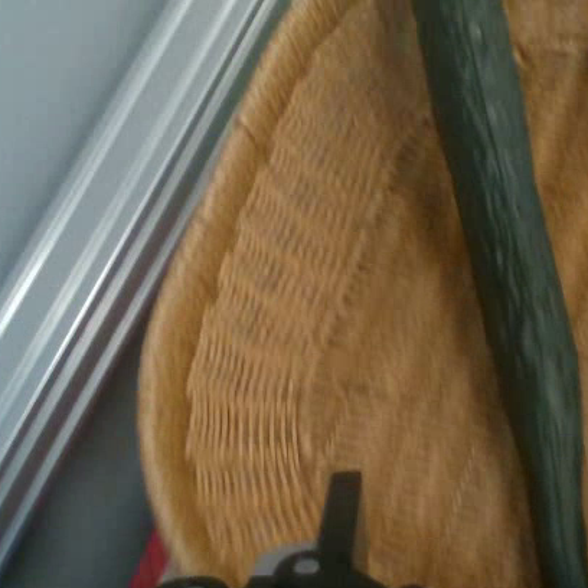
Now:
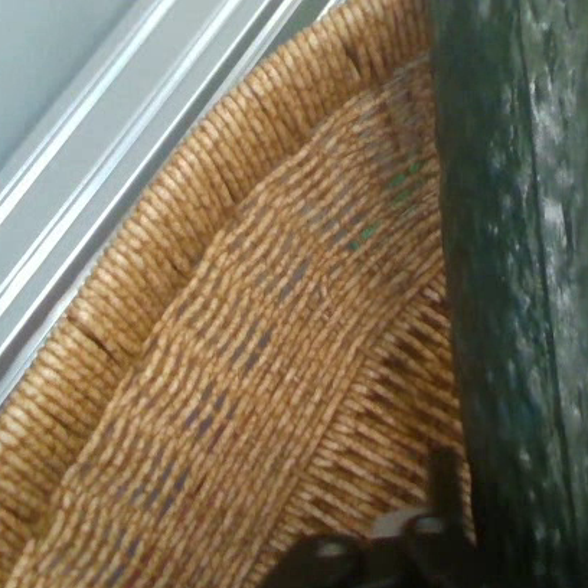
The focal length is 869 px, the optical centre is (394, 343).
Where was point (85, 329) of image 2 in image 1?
[242, 134]
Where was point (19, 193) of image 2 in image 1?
[125, 117]
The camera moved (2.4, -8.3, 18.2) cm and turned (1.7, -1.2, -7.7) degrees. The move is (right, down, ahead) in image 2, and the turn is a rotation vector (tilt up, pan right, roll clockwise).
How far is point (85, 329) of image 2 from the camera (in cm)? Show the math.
In image 1: (242, 134)
Lens distortion: small
Corrected for the turn = (242, 134) rotated by (-1.7, 1.2, 7.7) degrees = (289, 145)
Parallax in x = 289 − 85 = 204 px
Pixels from centre = 289 − 394 = -105 px
Depth = (focal length × move right − pixels from centre × move ahead) ÷ parallax = (869 × 2.4 − (-105) × 18.2) ÷ 204 = (2085.6 − (-1911)) ÷ 204 = 3996.6 ÷ 204 = 19.6 cm
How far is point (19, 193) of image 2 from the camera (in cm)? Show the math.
In image 1: (125, 117)
Lens distortion: small
Corrected for the turn = (125, 117) rotated by (-1.7, 1.2, 7.7) degrees = (177, 113)
Parallax in x = 177 − 19 = 158 px
Pixels from centre = 177 − 394 = -217 px
Depth = (focal length × move right − pixels from centre × move ahead) ÷ parallax = (869 × 2.4 − (-217) × 18.2) ÷ 158 = (2085.6 − (-3949.4)) ÷ 158 = 6035 ÷ 158 = 38.2 cm
